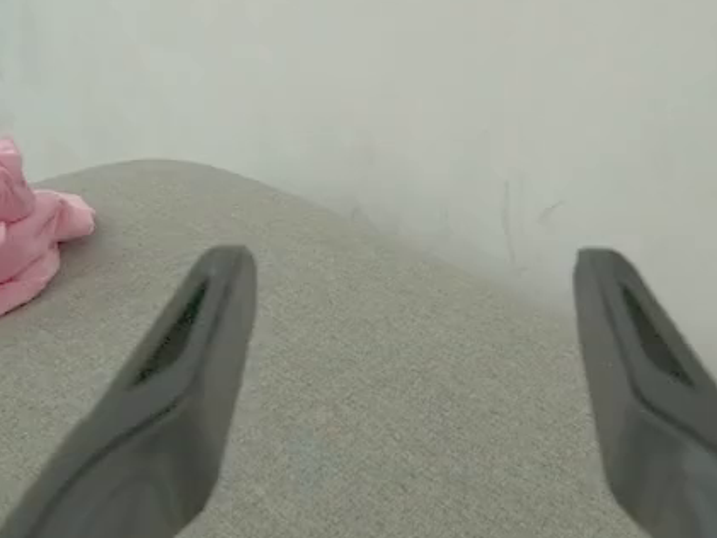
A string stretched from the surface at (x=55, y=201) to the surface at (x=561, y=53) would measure 32.6 centimetres.
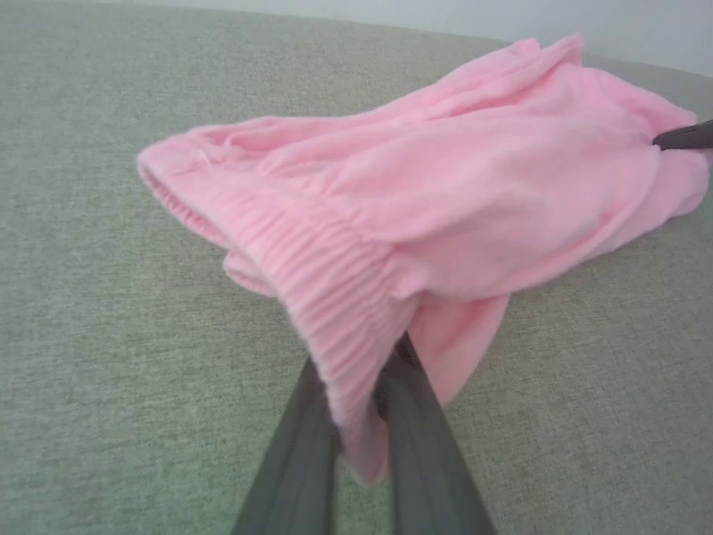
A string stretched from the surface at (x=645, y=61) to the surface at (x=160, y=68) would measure 68.5 centimetres.
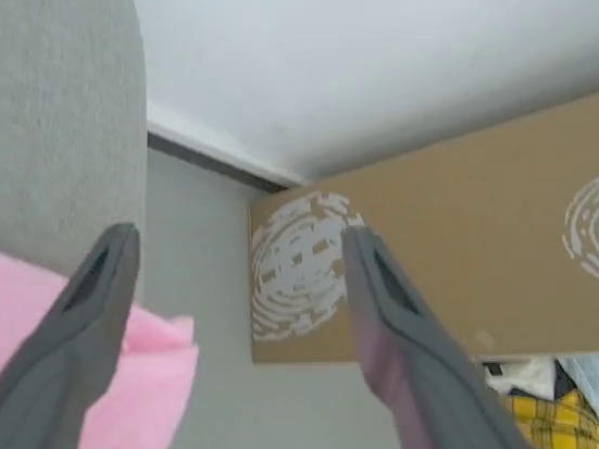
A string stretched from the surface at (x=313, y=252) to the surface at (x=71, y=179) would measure 55.7 centimetres.
